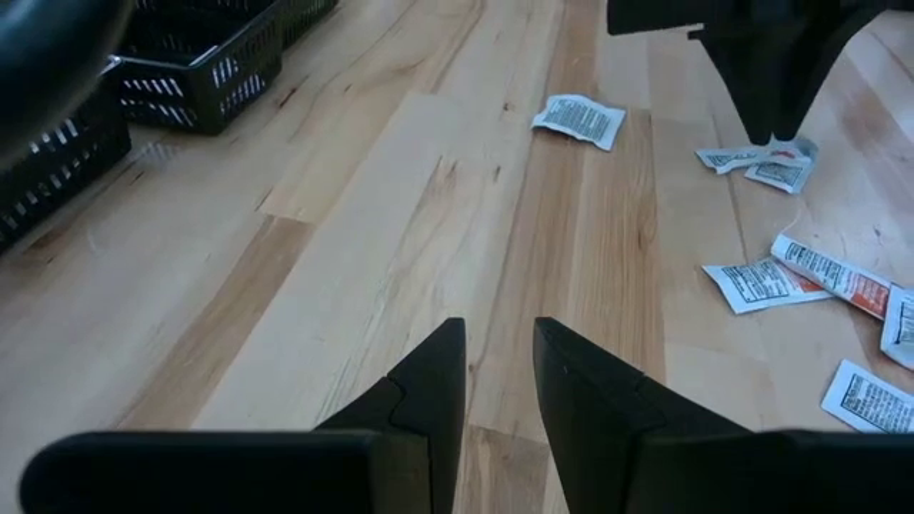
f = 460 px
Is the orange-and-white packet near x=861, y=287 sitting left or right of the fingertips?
Pretty sure it's right.
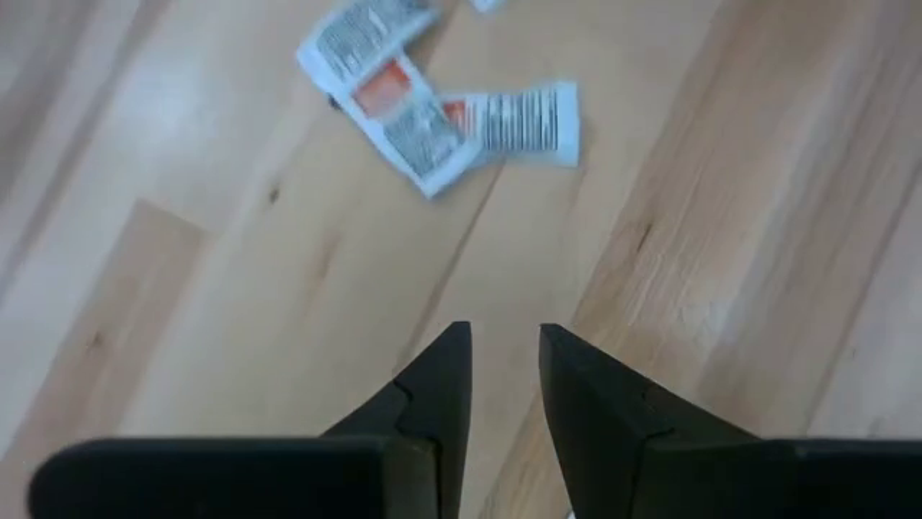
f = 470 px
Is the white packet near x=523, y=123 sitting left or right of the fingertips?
Pretty sure it's right.
